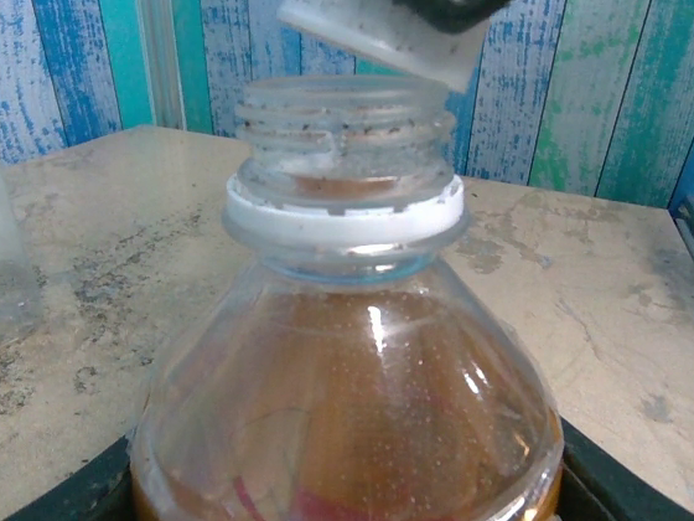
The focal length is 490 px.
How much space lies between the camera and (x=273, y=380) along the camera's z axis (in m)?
0.080

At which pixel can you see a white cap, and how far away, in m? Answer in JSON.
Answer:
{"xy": [371, 22], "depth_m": 0.058}

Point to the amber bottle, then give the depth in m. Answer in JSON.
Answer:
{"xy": [346, 419], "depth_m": 0.076}

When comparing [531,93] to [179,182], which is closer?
[179,182]

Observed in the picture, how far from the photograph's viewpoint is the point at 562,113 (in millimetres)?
565

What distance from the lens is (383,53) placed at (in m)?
0.059

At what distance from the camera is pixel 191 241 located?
1.342ft

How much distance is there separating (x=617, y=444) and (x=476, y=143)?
0.451m

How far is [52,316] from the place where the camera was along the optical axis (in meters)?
0.311

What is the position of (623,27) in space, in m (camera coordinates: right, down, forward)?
(0.296, -0.248, 0.503)

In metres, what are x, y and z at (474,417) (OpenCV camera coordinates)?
(0.021, 0.026, 0.080)

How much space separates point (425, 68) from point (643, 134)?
596 millimetres

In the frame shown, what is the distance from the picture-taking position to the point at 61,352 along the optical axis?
28.3 centimetres

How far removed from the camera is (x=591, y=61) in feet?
1.735

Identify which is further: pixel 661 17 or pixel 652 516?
pixel 661 17

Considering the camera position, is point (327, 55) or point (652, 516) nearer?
point (652, 516)

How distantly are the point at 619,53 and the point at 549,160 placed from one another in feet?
0.448

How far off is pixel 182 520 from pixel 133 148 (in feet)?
2.095

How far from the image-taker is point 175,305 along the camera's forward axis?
0.328 m
